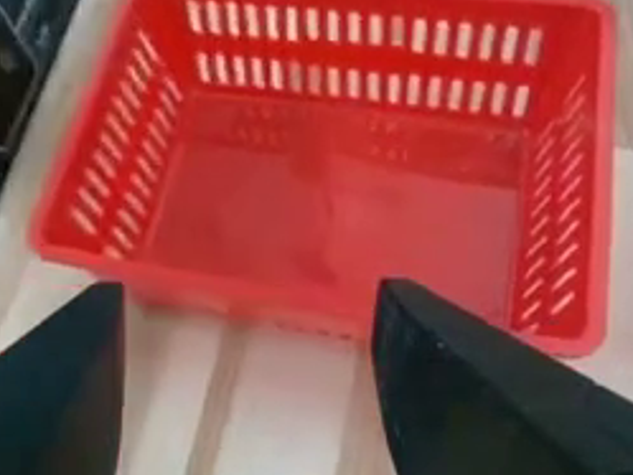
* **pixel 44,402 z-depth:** 7.0 cm
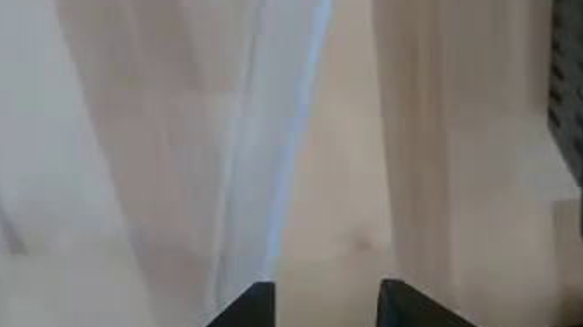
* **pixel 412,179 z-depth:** 19.5 cm
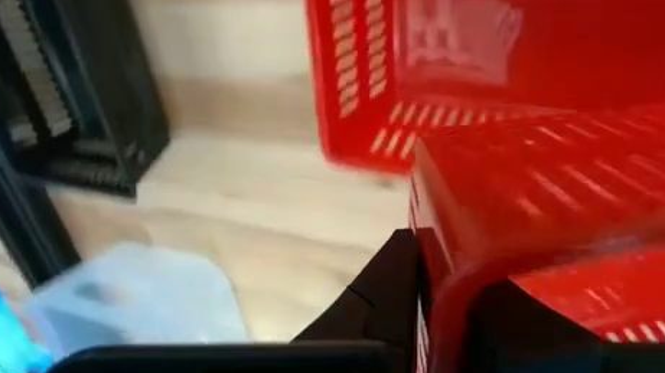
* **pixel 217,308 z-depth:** 39.6 cm
